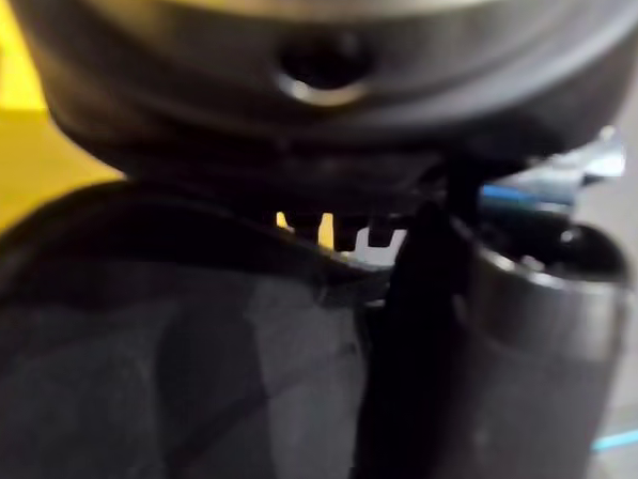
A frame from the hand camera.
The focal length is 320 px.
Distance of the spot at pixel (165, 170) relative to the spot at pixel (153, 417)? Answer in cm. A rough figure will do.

5 cm.

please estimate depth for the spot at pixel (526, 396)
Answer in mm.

40 mm.

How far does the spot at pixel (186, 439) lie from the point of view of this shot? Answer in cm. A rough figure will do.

7 cm.

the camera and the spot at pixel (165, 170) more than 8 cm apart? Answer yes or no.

No.

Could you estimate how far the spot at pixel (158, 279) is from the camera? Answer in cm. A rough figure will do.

8 cm.

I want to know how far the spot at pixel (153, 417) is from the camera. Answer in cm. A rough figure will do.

7 cm.

